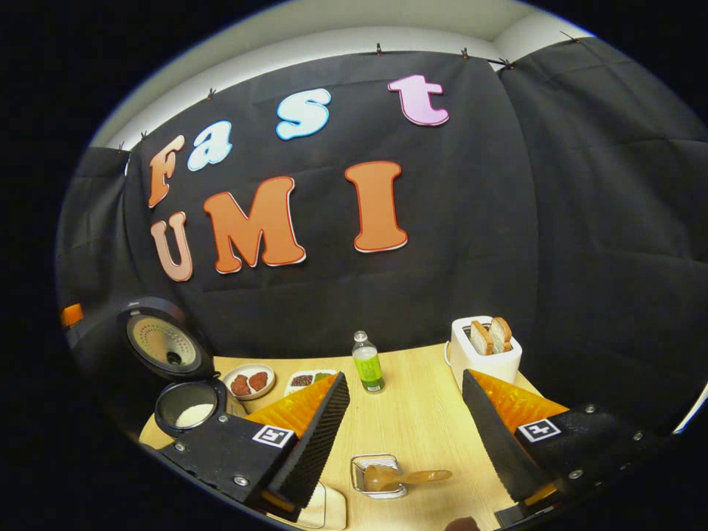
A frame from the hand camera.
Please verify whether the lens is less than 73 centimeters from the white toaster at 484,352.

Yes.

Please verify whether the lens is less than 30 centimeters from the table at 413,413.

No.

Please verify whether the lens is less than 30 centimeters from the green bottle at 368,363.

No.

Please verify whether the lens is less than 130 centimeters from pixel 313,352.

Yes.

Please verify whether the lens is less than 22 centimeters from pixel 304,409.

Yes.

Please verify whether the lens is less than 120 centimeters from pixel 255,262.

Yes.

